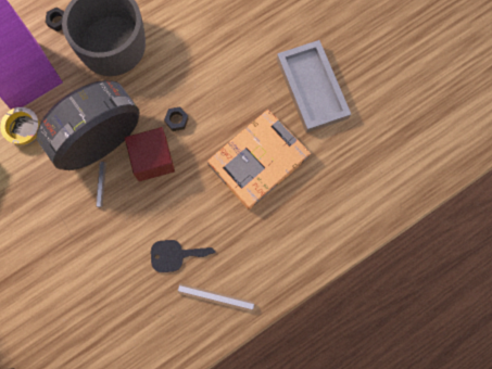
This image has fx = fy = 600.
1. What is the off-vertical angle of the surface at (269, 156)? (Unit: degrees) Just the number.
90
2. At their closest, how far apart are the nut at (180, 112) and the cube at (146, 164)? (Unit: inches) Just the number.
0.3
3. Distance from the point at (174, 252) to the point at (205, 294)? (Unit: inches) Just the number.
1.8
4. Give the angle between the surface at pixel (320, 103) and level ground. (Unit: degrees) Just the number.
0
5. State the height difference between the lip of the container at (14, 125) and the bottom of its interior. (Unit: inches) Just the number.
0.5
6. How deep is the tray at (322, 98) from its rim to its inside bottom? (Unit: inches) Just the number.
0.3
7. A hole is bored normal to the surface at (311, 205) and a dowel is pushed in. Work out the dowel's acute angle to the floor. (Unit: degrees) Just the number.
90
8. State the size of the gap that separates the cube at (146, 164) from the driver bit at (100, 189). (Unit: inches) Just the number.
0.9
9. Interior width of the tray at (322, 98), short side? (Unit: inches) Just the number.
1.2
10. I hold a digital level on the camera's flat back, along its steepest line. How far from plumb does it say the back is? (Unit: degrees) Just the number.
78
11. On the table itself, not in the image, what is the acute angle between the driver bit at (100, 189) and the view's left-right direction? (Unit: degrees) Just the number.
89
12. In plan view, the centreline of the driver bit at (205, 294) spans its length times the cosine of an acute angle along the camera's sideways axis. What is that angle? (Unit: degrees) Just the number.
13
